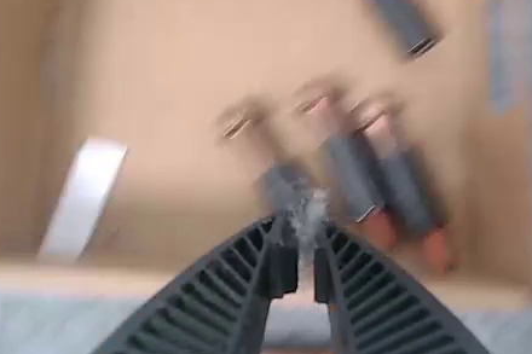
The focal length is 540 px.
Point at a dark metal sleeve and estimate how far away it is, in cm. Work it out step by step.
Position in the image: (393, 3)
Endpoints: (388, 25), (416, 5)
Size in the image = √((416 - 388)² + (25 - 5)²) = 34 px
True size ≈ 1.4 cm
Distance = focal length × true size / size in the image = 540 × 1.4 / 34 = 22.2 cm
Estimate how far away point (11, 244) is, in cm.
21.3
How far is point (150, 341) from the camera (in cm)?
8.7
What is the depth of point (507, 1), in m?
0.187
